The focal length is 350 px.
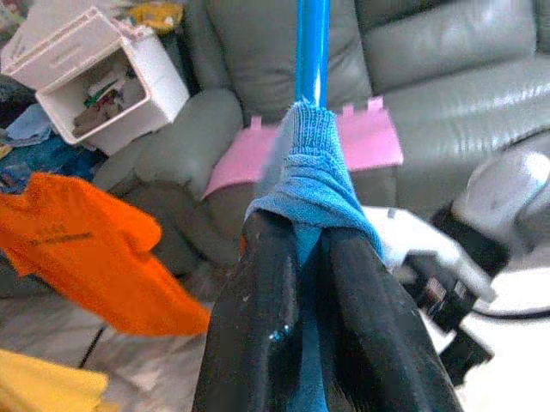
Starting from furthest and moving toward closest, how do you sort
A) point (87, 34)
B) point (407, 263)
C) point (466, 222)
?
point (87, 34), point (466, 222), point (407, 263)

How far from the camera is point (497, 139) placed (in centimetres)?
86.7

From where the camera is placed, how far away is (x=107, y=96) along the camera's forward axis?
117.8 cm

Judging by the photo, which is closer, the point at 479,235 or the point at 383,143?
the point at 479,235

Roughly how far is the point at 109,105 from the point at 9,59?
0.29 meters

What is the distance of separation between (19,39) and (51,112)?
9.01 inches

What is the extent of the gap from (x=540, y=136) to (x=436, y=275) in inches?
5.62

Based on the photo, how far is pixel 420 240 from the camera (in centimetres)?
20.0

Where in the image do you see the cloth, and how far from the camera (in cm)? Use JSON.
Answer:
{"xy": [311, 172], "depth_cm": 8.4}

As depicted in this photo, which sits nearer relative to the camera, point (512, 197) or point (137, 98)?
point (512, 197)

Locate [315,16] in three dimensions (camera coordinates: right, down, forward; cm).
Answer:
(1.1, -5.5, 10.1)

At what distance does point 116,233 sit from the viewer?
859mm

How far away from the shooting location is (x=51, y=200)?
824 mm

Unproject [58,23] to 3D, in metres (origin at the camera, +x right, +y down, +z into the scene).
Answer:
(-0.645, -0.539, 1.017)

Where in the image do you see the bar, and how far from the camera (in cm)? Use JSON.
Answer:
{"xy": [311, 51], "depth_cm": 9.9}

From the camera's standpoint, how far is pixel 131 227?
0.87m

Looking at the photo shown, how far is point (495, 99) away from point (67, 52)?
1.27 metres

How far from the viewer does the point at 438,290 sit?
192 millimetres

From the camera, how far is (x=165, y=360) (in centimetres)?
110.2
